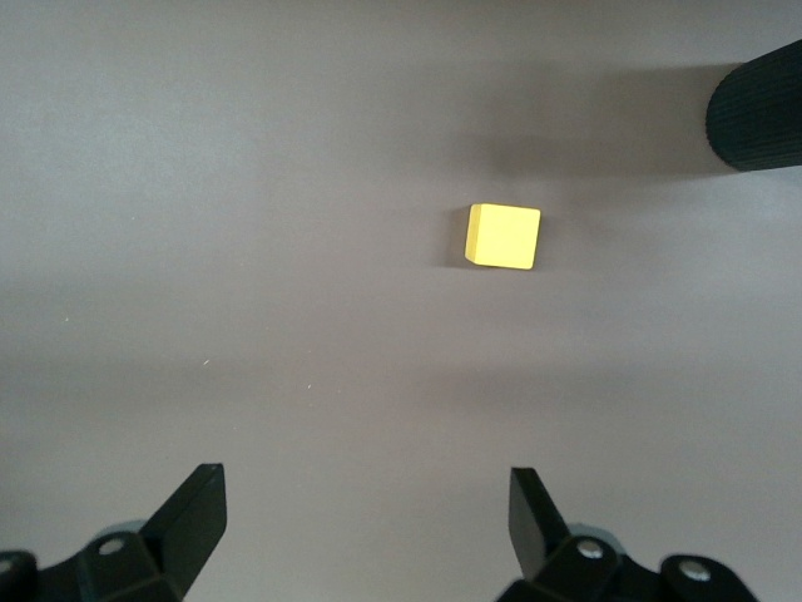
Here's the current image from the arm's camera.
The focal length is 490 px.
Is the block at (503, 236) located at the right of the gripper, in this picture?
yep

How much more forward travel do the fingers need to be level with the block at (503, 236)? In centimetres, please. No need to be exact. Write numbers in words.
twenty-four centimetres

